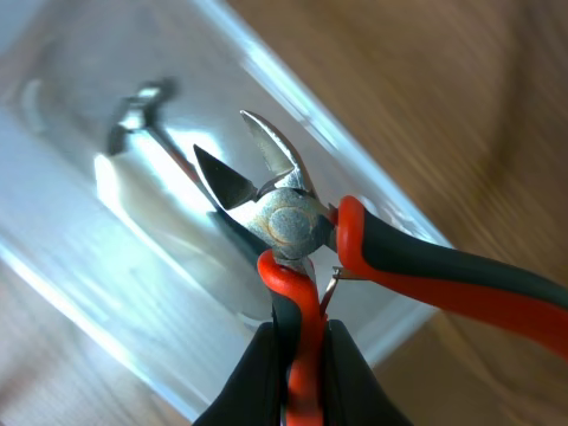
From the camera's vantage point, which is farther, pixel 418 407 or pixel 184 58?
pixel 418 407

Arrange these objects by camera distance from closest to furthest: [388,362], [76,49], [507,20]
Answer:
[507,20]
[76,49]
[388,362]

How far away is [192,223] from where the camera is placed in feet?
1.037

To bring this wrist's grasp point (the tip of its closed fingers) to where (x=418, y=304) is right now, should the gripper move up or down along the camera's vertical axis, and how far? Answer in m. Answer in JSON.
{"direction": "down", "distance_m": 0.041}

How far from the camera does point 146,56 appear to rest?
29.1 centimetres

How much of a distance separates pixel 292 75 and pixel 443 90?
110 millimetres

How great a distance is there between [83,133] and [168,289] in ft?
0.473

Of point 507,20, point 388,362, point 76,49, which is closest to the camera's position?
point 507,20

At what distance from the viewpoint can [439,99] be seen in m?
0.276

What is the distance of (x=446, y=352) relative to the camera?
0.317 metres

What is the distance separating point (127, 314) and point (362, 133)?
0.828 ft

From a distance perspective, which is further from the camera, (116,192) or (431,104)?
(116,192)

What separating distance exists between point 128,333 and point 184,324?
0.173 ft

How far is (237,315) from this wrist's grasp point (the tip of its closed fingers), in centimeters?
24.4

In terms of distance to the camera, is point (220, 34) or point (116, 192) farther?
point (116, 192)

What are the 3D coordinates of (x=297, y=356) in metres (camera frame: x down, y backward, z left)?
(0.030, -0.079, -0.003)

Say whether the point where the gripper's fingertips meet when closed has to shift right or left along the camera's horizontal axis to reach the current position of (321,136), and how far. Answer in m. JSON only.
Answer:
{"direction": "right", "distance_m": 0.025}

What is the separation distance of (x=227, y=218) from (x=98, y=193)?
0.109 metres

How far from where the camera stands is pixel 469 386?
0.322m

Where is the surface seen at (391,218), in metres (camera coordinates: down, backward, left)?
(0.004, -0.298, -0.084)

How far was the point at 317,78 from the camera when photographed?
0.924 feet

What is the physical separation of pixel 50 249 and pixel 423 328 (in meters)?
0.323

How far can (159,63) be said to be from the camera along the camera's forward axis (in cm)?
29.1

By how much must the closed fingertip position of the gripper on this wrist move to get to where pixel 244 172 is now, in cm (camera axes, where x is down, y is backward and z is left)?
(-6.6, -20.7, 3.4)

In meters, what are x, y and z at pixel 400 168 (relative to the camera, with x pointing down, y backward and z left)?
(-0.034, -0.289, -0.089)

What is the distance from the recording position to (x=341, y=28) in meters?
0.273

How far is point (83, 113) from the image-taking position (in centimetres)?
30.6
